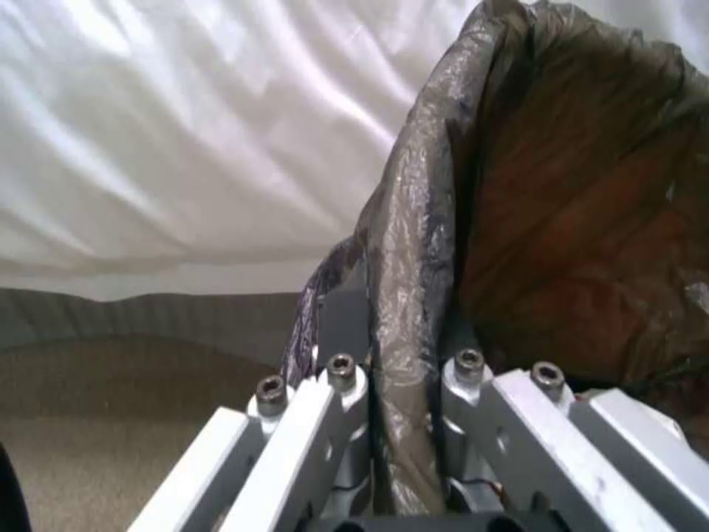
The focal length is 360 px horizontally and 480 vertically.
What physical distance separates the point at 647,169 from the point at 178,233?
32.9 centimetres

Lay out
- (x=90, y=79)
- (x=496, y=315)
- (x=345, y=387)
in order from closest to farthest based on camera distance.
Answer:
(x=345, y=387)
(x=496, y=315)
(x=90, y=79)

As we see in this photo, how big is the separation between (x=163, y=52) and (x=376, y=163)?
169 mm

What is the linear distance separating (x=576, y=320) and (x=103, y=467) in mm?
609

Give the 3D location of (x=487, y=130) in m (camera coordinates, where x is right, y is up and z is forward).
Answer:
(0.054, 0.042, 0.145)

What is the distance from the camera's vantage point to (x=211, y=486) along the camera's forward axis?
0.238ft

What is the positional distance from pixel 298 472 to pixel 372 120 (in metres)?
0.249

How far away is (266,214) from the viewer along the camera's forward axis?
0.309 m

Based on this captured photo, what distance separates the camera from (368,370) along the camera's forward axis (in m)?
0.101

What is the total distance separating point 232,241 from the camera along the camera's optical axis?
1.052 feet

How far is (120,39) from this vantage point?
0.253 metres

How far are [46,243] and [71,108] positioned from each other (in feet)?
0.336

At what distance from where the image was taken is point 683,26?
28.4 cm

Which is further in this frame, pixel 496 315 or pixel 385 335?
pixel 496 315

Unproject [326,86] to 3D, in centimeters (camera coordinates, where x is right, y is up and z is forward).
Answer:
(-2.1, 10.5, 27.6)

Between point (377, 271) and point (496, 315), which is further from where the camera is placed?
point (496, 315)

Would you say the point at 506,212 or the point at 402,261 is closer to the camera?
the point at 402,261

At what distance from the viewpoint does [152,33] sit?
253 mm

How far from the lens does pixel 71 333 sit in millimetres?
611

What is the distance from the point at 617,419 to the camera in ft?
0.251

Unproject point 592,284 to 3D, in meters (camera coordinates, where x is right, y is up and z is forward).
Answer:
(0.137, -0.007, 0.205)

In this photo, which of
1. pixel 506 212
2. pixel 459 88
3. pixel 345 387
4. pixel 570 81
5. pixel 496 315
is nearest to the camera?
pixel 345 387

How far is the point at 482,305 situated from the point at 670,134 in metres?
0.108
